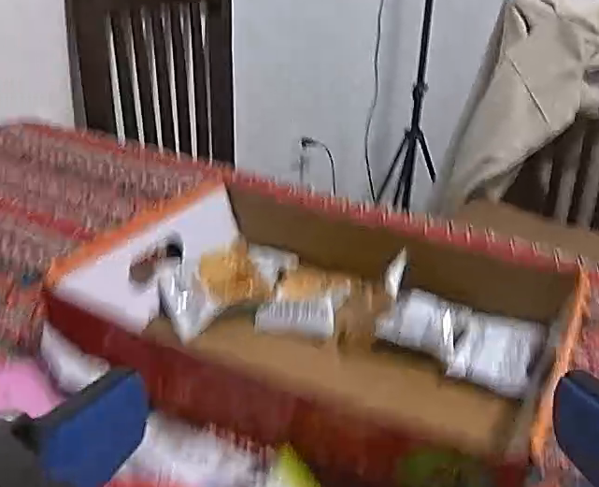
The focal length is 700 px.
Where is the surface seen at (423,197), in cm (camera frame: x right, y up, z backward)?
(37.1, 13.6, -206.0)

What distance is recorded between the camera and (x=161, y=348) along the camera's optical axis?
1.329 feet

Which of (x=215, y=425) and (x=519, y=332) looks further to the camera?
(x=519, y=332)

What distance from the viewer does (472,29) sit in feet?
5.959

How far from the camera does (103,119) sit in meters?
1.092

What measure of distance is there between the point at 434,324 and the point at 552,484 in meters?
0.151

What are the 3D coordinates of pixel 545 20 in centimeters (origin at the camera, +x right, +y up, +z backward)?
(45.7, 41.9, -119.8)

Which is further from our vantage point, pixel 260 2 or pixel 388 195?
pixel 388 195

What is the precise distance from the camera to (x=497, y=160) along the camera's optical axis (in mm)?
1287

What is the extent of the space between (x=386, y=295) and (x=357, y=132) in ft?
4.852

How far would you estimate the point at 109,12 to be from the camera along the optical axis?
1.053 meters

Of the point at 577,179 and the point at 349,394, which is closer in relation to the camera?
the point at 349,394

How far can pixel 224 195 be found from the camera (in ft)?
2.048

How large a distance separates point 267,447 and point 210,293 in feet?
0.551

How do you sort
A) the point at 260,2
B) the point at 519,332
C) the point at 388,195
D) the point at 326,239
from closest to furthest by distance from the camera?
the point at 519,332 → the point at 326,239 → the point at 260,2 → the point at 388,195

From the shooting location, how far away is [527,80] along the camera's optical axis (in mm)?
1232

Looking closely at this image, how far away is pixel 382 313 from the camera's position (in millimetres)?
520

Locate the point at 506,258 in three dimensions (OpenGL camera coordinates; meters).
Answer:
(0.161, -0.012, -0.524)

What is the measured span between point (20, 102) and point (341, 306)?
694 mm

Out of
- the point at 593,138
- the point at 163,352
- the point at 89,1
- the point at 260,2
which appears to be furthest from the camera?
the point at 260,2

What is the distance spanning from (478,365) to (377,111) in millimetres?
1568

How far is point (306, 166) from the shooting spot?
1820 mm

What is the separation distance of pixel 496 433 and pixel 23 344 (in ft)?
1.138
